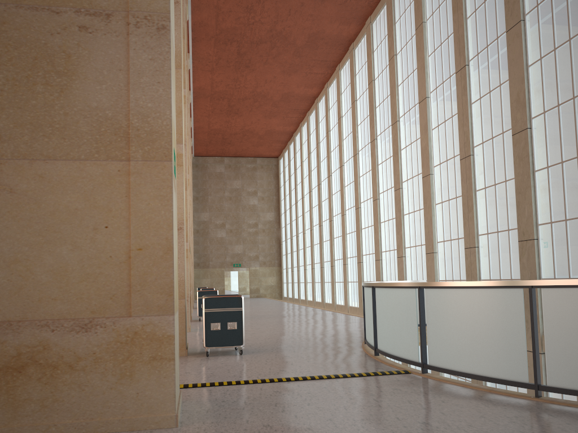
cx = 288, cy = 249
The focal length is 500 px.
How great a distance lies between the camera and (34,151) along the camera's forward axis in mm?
6465

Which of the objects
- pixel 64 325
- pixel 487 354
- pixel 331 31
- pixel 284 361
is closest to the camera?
pixel 64 325

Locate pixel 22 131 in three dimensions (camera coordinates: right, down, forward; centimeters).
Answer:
(-345, -152, 646)

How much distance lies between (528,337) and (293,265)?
1538 inches

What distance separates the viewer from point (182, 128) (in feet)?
43.9

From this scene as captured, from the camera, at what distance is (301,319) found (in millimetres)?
24315

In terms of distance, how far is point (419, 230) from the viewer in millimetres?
23672

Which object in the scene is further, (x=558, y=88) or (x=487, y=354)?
(x=558, y=88)

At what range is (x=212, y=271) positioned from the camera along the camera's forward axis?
60053 millimetres

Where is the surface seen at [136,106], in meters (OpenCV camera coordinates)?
(-2.05, -1.92, 6.71)

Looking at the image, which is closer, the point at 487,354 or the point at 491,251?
the point at 487,354

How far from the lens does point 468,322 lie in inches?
335

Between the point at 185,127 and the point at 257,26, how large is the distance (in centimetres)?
1358

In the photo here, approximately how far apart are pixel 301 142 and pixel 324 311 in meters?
23.4

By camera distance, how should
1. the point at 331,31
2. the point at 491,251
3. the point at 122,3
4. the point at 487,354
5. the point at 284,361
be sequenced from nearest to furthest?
the point at 122,3 < the point at 487,354 < the point at 284,361 < the point at 491,251 < the point at 331,31

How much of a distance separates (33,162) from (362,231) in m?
26.6

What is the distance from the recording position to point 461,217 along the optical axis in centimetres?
1993

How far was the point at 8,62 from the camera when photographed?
6.49 metres

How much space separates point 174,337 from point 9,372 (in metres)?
2.03

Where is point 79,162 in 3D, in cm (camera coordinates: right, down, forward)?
(-275, -114, 656)

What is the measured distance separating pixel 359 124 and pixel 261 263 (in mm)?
31803

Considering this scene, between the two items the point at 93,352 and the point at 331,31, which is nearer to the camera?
the point at 93,352

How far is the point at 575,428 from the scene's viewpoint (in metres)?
5.96
